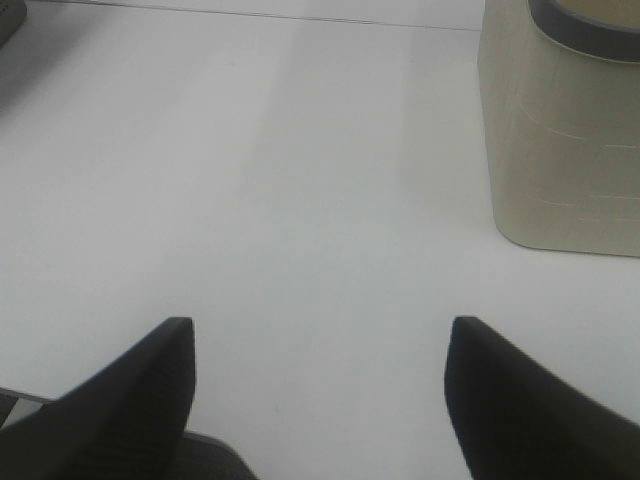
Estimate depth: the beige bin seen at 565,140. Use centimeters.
about 33.1cm
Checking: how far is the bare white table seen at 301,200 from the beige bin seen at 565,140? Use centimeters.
about 23.4cm
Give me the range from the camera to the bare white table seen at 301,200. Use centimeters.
about 47.9cm
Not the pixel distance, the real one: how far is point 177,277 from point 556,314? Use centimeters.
about 30.9cm
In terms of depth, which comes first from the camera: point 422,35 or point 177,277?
point 177,277
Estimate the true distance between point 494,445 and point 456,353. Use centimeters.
about 2.2cm
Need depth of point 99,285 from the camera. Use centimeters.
about 42.9cm
